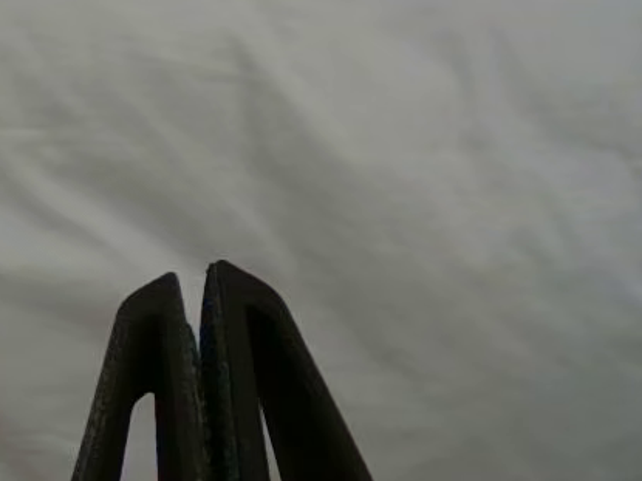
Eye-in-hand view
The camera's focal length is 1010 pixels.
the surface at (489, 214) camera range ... 51.8 centimetres
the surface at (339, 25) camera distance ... 51.7 centimetres
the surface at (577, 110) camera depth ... 53.4 centimetres
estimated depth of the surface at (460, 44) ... 52.9 centimetres
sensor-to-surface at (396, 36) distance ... 52.3 centimetres
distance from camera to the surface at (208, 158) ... 49.5 centimetres
